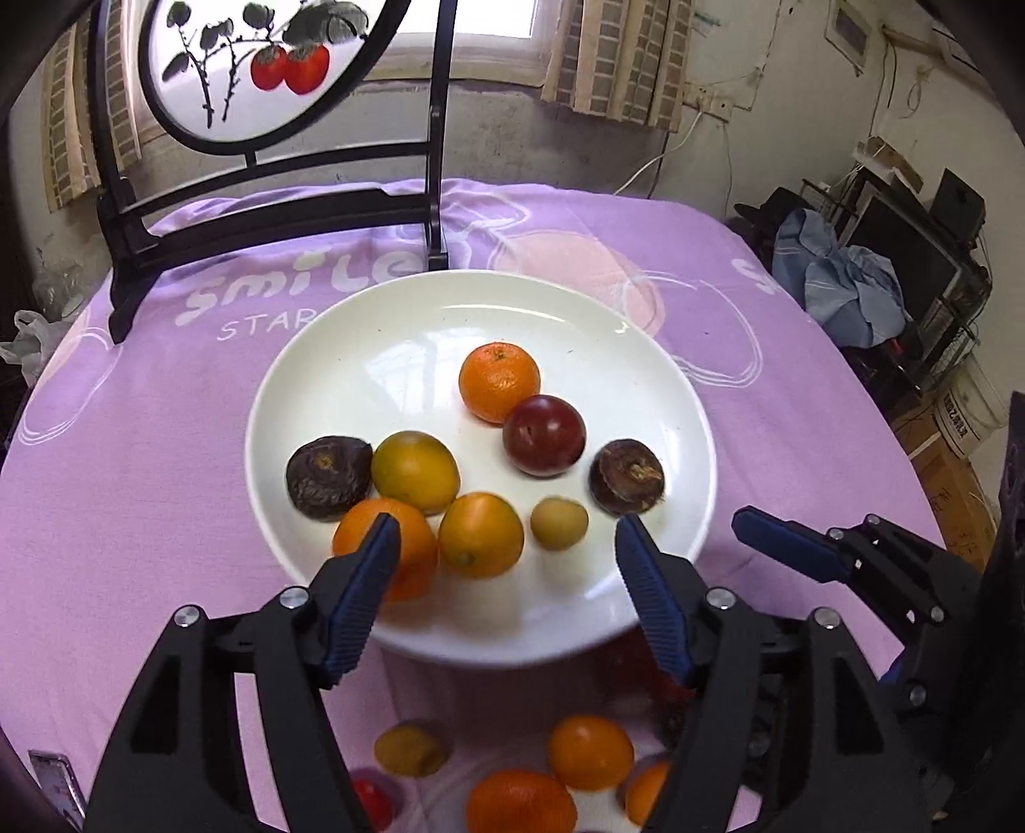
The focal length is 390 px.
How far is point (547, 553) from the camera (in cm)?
18.2
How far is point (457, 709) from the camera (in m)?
0.137
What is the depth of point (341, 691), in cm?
13.4
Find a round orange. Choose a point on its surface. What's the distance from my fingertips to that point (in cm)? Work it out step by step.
Where the fingertips would meet: at (506, 524), depth ≈ 13.1 cm
Round orange: at (500, 374), depth ≈ 20.7 cm
Ahead = object depth − fingertip depth = 20.7 − 13.1 = 7.6 cm
Right of the fingertips ≈ -0.3 cm
Down from the fingertips ≈ -6.0 cm
Distance = √(ahead² + right² + down²) = √(7.6² + (-0.3)² + (-6.0)²) = 9.7 cm
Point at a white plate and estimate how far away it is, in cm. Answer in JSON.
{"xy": [371, 371], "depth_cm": 23.8}
